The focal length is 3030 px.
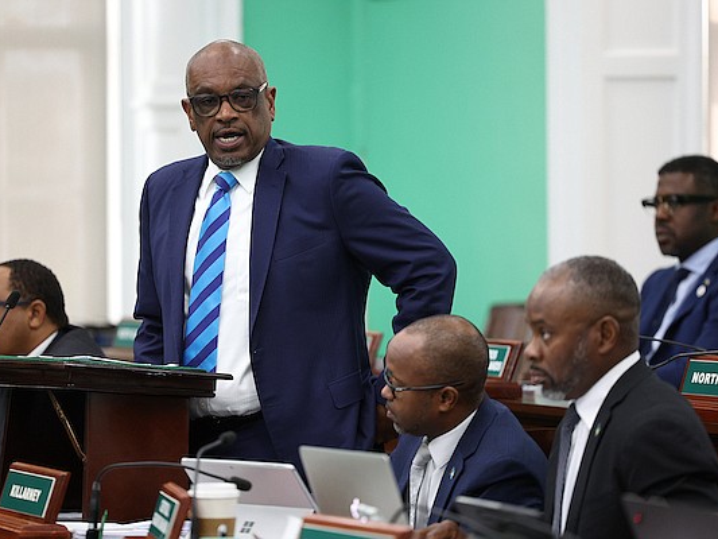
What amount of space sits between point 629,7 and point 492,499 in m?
6.68

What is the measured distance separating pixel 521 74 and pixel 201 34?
150cm

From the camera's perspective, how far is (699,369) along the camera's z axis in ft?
22.9

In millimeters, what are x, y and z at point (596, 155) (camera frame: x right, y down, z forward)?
(962, -462, 12288)

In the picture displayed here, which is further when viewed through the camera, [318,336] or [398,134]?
[398,134]

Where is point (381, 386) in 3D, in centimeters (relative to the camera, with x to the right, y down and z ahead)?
(5, 26, 669)

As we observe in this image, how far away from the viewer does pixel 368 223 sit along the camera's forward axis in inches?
262

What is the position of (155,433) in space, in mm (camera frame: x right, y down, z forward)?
(-418, 336, 6212)

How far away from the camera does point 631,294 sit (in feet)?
17.1

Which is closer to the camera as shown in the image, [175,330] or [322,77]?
[175,330]

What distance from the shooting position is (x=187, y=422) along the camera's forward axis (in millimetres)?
6281

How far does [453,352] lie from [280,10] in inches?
356

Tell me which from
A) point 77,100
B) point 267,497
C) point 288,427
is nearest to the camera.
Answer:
point 267,497

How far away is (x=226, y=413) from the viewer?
6511 millimetres

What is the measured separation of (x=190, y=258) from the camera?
6.73m

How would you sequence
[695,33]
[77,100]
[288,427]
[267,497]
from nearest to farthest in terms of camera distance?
[267,497]
[288,427]
[695,33]
[77,100]

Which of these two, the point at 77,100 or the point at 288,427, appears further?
the point at 77,100

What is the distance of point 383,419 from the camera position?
6.80m

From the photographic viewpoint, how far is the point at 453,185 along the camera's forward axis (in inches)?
571

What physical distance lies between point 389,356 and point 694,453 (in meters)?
1.29

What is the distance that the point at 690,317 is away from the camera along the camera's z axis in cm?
945

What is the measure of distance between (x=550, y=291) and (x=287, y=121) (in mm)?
9836

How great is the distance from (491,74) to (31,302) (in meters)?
5.84
